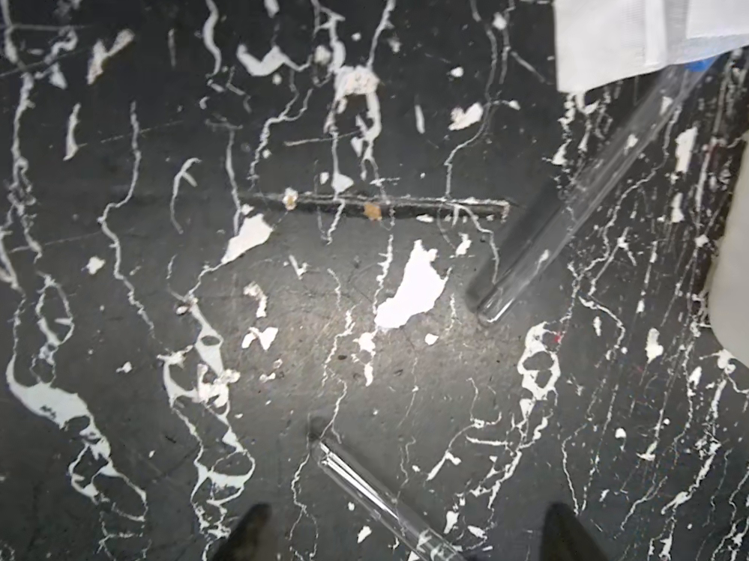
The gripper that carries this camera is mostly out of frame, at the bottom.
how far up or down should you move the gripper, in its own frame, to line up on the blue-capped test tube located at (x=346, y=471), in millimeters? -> 116 down
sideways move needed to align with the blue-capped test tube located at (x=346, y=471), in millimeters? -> 32 to the left
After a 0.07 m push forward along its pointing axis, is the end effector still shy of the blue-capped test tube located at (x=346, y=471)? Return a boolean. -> True
